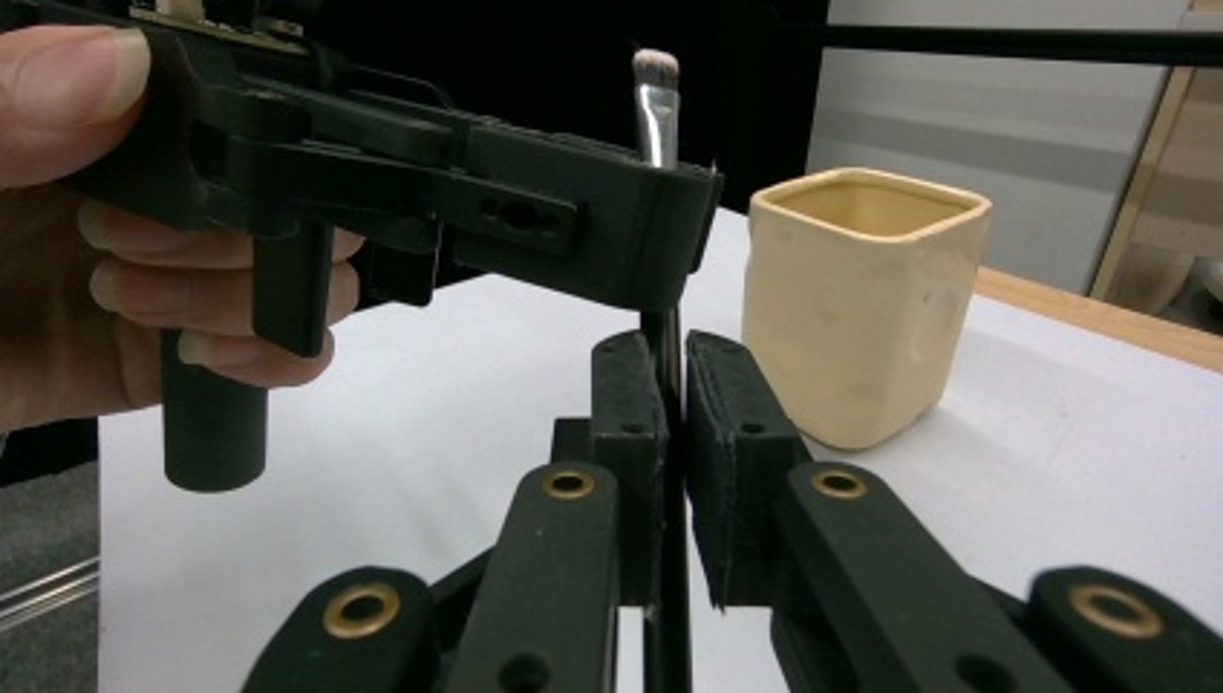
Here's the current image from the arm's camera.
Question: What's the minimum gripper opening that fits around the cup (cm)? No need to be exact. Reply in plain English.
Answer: 10 centimeters wide.

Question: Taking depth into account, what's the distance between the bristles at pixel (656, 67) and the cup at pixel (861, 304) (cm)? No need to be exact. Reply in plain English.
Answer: Somewhere around 16 centimeters.

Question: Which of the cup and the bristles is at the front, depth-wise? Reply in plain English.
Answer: The bristles are in front.

